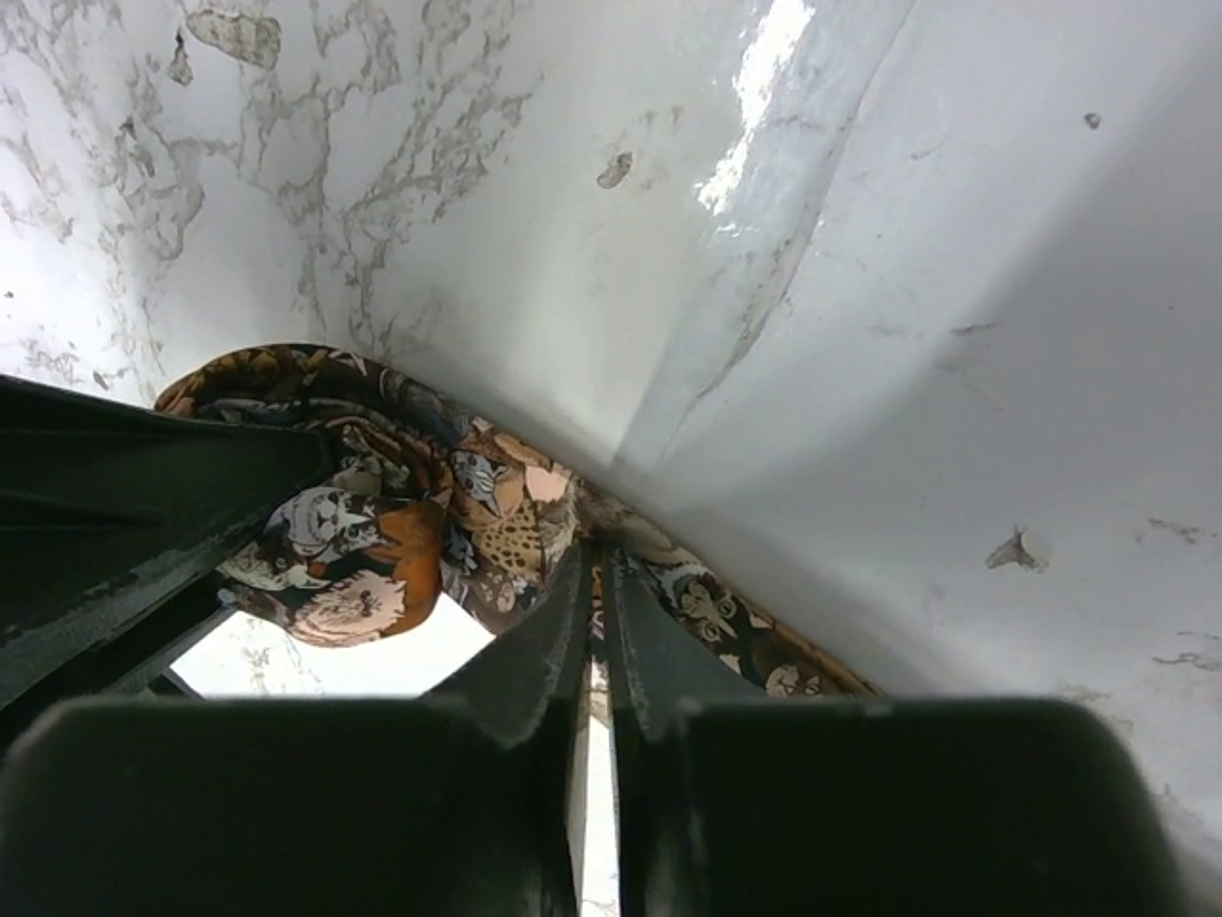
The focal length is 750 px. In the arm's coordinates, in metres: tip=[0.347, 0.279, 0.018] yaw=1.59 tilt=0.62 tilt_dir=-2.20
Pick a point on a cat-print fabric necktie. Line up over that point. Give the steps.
Cat-print fabric necktie: pixel (440, 505)
Spot straight below the gripper: (615, 545)
Error right in the picture ≈ -0.036 m
Error up in the picture ≈ 0.006 m
Picture right, in the arm's axes = (cos(yaw), sin(yaw)) = (cos(1.59), sin(1.59)) = (-0.019, 1.000)
Picture up, in the arm's axes = (-sin(yaw), cos(yaw)) = (-1.000, -0.019)
Move = error right * picture right + error up * picture up = -0.036 * (-0.019, 1.000) + 0.006 * (-1.000, -0.019) = (-0.005, -0.036) m
New position = tip + move = (0.347, 0.279) + (-0.005, -0.036) = (0.342, 0.243) m
Distance to move = sqrt((-0.005)^2 + (-0.036)^2) = 0.036 m
Lined up to begin with (within 0.02 m)? 0.036 >= 0.02, so no
